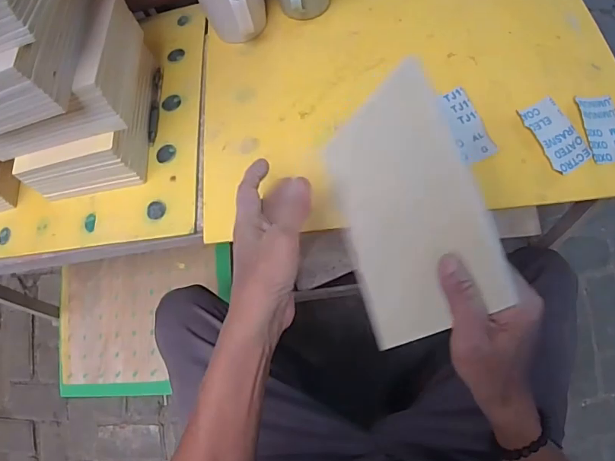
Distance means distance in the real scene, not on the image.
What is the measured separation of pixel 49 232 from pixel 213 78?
0.310 m

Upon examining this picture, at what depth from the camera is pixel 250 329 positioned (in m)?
0.357

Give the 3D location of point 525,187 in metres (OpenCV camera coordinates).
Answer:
(0.253, -0.051, 0.502)

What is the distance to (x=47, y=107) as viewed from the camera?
39.4 cm

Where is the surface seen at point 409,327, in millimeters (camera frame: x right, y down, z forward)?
(84, 79, 370)

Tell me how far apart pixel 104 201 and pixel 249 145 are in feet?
0.667

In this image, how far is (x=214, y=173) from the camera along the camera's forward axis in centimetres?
55.7

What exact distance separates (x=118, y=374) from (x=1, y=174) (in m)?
0.468

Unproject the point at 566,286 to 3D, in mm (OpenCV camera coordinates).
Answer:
(345, 72, 552)

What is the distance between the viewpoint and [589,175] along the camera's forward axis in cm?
49.7

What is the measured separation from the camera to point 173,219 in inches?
21.49

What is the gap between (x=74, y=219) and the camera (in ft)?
1.850

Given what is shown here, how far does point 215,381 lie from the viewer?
1.152 feet

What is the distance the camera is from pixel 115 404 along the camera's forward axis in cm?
102.5

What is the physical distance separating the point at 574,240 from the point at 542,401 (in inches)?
26.72

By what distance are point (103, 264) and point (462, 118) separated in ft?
2.488

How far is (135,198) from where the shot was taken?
22.09 inches

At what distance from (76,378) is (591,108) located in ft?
3.344

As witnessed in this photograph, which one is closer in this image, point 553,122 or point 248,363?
point 248,363
